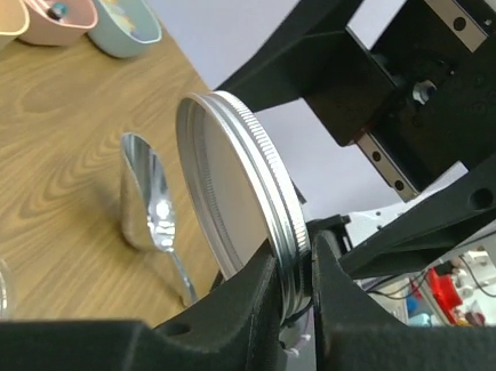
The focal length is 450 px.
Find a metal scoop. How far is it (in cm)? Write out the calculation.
Location: (148, 212)
Endpoints: (121, 228), (174, 214)
Span in pixels = √((174 - 121)² + (228 - 214)²) = 55 px
Physical span ≈ 5.1 cm
Distance from the camera = focal length · physical span / span in pixels = 450 · 5.1 / 55 = 41.7 cm
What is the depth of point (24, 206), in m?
0.348
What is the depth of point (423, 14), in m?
0.205
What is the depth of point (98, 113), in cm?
47.6
